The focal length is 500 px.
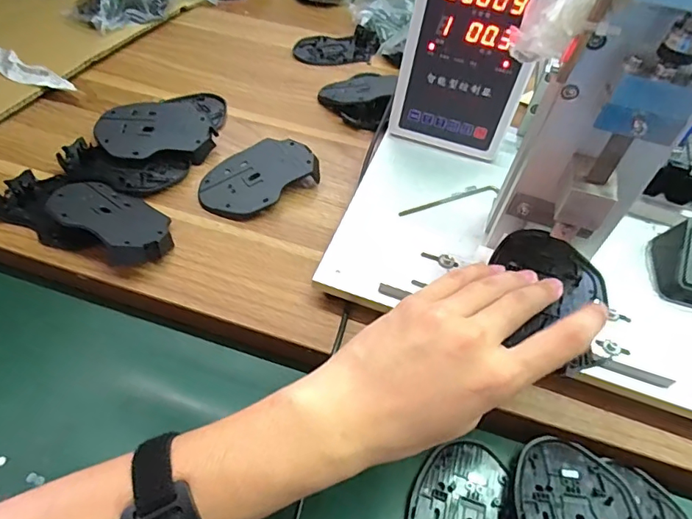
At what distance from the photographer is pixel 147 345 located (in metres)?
0.372

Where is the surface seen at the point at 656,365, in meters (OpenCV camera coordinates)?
(0.208, 0.072, 0.352)

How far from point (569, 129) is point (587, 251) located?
94mm

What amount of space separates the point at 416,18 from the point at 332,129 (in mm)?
157

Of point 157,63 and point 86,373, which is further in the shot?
point 157,63

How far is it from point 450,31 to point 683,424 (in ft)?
1.127

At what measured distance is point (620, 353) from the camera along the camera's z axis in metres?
0.350

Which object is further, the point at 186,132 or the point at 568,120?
the point at 186,132

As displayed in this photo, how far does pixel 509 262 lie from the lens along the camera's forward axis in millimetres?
347

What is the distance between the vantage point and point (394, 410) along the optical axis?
0.257 meters

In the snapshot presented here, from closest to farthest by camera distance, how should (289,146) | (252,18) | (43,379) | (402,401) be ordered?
1. (402,401)
2. (43,379)
3. (289,146)
4. (252,18)

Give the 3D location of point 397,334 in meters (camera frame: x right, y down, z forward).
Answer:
(0.027, 0.040, 0.271)

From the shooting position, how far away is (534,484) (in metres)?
0.329

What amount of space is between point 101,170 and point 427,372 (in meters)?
0.356

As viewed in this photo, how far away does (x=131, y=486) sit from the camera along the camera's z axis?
0.247 m

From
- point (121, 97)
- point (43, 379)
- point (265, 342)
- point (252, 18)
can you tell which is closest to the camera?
point (43, 379)

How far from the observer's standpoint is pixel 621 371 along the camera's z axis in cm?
35.0

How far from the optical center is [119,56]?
0.592 m

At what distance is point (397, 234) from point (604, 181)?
16.3 centimetres

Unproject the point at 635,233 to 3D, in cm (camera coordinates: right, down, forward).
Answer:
(25.0, -2.3, 45.2)

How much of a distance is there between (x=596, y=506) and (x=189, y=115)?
0.466 meters

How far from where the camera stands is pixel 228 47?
2.147 ft
